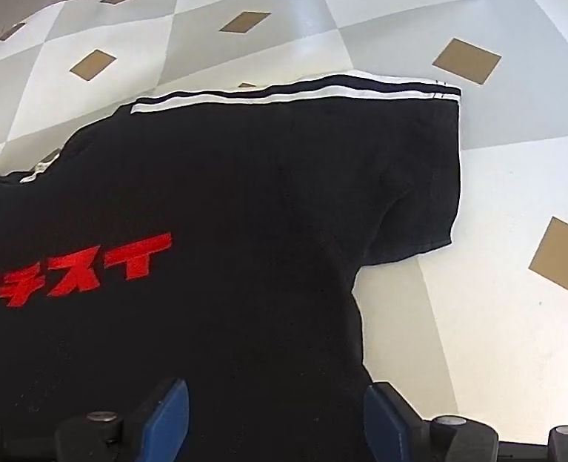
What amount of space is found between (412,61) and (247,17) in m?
0.231

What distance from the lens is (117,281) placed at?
335mm

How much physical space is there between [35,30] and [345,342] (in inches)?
25.27

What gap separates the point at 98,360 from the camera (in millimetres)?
304

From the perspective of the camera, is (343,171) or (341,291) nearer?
(341,291)

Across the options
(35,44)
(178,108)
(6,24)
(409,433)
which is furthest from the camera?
(6,24)

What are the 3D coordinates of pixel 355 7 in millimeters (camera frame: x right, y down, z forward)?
(70, -220, 508)

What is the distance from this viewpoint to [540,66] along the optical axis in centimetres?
37.7

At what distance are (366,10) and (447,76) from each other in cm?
14.8

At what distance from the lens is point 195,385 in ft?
0.920

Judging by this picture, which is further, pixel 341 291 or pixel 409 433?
pixel 341 291

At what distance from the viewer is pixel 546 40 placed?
0.388 m

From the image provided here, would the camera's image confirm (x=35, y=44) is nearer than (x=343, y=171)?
No

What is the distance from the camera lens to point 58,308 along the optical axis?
0.335m

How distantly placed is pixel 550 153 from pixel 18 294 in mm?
371

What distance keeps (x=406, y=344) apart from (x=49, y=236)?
0.255 m

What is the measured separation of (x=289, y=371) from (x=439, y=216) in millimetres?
120

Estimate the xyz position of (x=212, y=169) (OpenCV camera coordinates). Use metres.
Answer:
(-0.048, -0.042, 0.371)

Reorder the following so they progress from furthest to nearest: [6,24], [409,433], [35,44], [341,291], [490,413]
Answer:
[6,24] > [35,44] > [341,291] > [490,413] > [409,433]

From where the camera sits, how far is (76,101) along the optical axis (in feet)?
1.752

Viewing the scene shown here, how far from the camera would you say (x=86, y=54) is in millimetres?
593

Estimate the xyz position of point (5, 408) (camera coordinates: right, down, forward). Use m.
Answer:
(-0.173, 0.108, 0.298)

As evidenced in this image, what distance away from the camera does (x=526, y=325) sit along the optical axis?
0.263m
